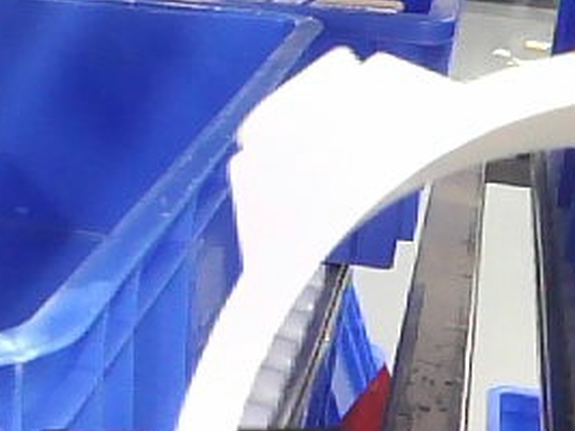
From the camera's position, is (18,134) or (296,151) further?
(18,134)

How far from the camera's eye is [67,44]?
654 mm

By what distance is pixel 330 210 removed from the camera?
11.4 cm

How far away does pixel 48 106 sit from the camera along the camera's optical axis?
670 millimetres

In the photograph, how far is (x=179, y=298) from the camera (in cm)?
37.9

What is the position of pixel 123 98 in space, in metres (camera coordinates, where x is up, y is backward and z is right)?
(0.073, -0.659, -0.102)

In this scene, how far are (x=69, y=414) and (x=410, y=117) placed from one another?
0.19m

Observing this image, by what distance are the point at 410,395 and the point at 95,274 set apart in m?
0.27

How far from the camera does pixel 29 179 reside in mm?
689

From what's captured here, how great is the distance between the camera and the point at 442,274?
25.64 inches

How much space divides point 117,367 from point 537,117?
22.6 cm

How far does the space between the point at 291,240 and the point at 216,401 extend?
2.0 cm

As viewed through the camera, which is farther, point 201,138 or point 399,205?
point 399,205

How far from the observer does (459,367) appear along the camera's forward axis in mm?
550

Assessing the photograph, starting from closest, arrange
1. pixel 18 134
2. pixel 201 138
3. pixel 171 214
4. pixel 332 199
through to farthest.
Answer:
1. pixel 332 199
2. pixel 171 214
3. pixel 201 138
4. pixel 18 134

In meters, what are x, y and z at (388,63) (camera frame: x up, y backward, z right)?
(0.018, -0.131, 0.012)

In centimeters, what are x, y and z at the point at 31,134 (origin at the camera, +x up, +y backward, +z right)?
(5.2, -67.8, -16.5)

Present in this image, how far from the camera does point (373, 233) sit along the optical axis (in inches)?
27.84

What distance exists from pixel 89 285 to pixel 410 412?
0.26 m

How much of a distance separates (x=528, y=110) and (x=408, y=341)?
471 millimetres

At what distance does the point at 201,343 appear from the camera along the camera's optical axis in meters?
0.45

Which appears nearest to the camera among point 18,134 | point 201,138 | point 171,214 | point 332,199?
point 332,199

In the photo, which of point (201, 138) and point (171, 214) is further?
point (201, 138)
